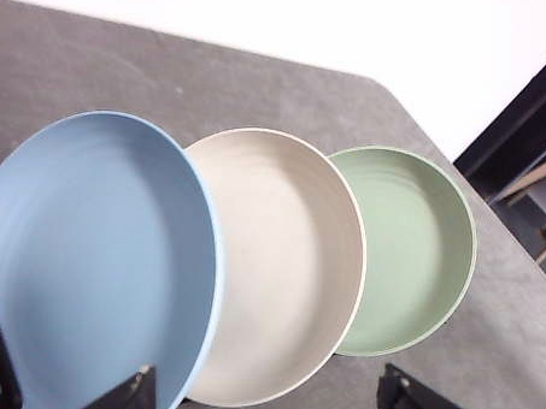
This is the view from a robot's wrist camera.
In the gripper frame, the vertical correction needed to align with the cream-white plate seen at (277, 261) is 6.0 cm down.
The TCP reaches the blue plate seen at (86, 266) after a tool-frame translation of 11.5 cm left, 4.5 cm down and 21.1 cm forward.
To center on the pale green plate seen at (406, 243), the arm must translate right.
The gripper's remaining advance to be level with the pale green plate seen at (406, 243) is 37.8 cm.
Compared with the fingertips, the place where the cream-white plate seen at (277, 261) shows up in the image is higher.
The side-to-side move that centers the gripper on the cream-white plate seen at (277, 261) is 0.6 cm right.
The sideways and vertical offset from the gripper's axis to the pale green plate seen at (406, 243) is 12.9 cm right and 8.2 cm down.
